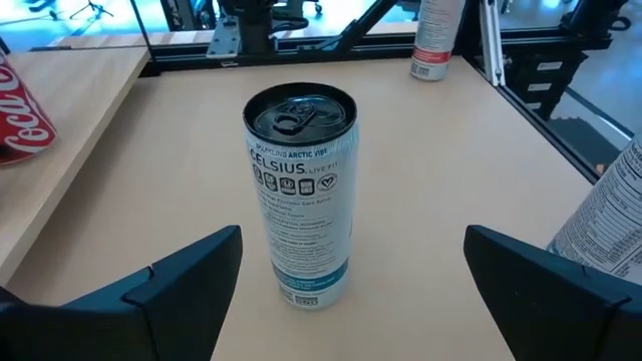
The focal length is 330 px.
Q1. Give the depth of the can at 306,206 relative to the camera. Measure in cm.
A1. Roughly 15.8 cm from the viewpoint.

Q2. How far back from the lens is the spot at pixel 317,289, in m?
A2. The spot at pixel 317,289 sits about 0.215 m away.

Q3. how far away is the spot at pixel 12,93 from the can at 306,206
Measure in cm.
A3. Straight line: 28.1 cm.

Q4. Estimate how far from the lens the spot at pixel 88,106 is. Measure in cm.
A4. It's about 36.1 cm away.

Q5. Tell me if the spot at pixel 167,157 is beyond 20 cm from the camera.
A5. yes

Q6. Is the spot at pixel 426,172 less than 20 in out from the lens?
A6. yes

